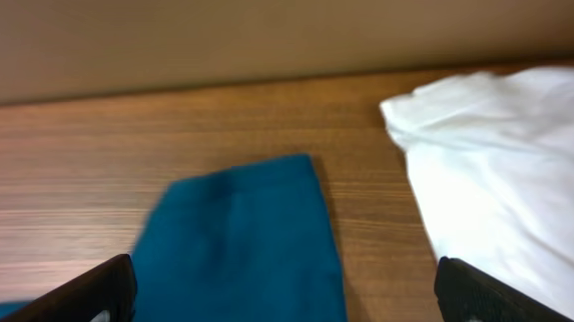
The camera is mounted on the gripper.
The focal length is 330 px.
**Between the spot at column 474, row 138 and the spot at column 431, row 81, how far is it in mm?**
approx. 63 mm

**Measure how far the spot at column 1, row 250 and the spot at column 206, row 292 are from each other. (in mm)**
approx. 171 mm

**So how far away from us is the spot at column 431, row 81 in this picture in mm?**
approx. 264 mm

